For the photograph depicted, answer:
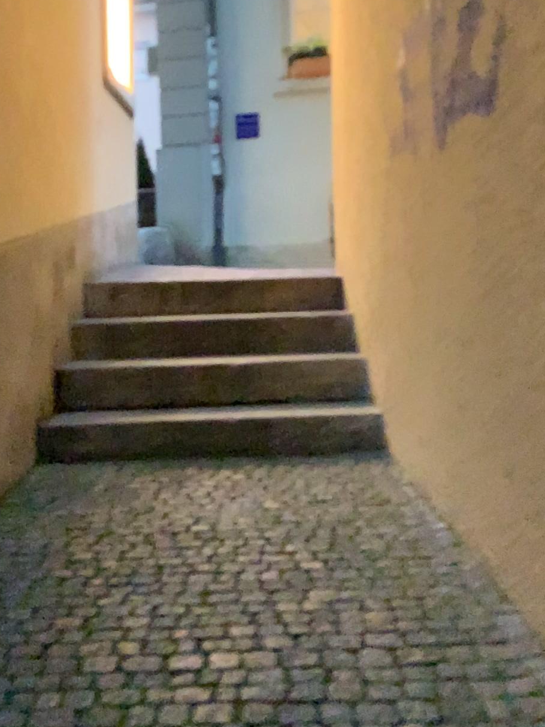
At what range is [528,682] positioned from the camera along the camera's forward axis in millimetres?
1788

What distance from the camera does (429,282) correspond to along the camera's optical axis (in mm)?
2525

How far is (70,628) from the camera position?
2053mm

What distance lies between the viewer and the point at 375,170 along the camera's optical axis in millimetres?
3169

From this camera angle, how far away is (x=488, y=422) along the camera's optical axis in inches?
81.3

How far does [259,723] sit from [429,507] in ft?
4.15

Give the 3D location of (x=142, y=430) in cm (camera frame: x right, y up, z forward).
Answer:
(-50, -26, 359)

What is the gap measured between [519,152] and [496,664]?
3.23ft

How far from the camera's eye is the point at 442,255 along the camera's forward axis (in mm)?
2378

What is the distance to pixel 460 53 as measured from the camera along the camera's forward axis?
213 centimetres

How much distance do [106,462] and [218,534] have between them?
3.06 feet

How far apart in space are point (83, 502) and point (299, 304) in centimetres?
171

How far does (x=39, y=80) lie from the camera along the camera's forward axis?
388cm

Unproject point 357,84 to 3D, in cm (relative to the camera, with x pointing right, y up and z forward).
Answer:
(31, 102, 340)

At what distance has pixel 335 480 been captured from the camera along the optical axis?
323 centimetres

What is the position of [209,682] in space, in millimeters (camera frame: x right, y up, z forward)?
(-120, -602, 1809)

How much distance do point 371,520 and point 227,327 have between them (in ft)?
5.68
